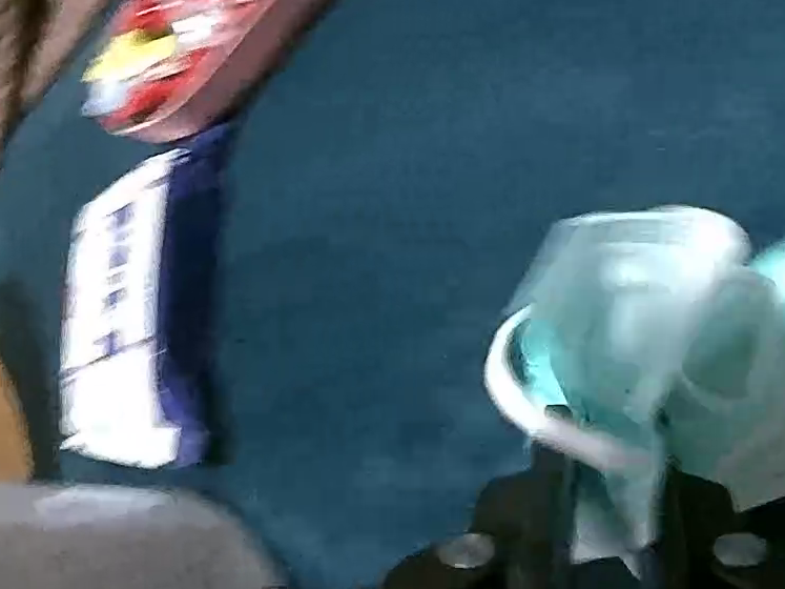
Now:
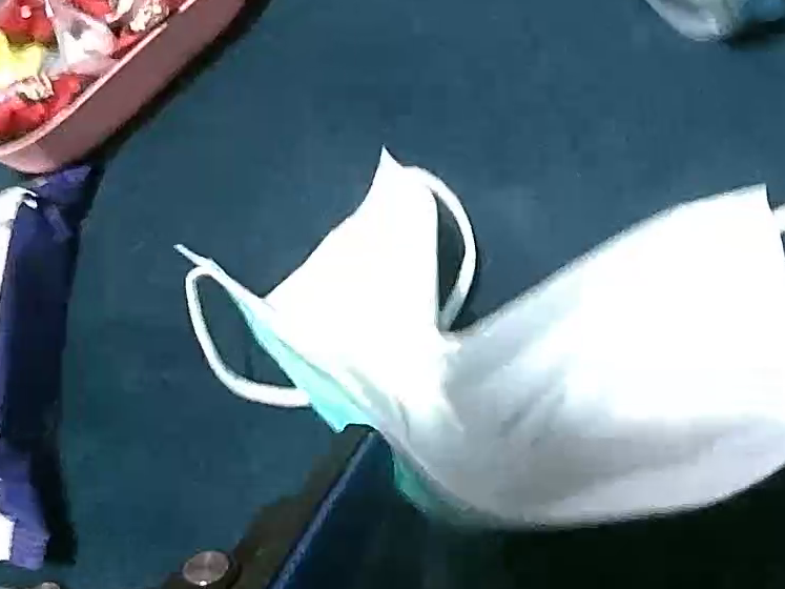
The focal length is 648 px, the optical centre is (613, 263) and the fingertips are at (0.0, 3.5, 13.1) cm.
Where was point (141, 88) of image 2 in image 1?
[267, 45]
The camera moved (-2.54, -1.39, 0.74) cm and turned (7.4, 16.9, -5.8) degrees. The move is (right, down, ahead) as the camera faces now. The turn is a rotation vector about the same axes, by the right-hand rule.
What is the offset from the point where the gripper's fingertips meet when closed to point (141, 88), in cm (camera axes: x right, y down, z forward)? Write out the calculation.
Same point in image 1: (267, 45)
Lens distortion: too large to triangulate
Depth by eye: about 16.4 cm
Right of the camera: about -15.4 cm
Down from the camera: about -5.7 cm
Offset = (right, down, depth) - fingertips = (-15.4, -5.7, 16.4) - (0.0, 3.5, 13.1) = (-15.4, -9.2, 3.3) cm
Between the fingers? no
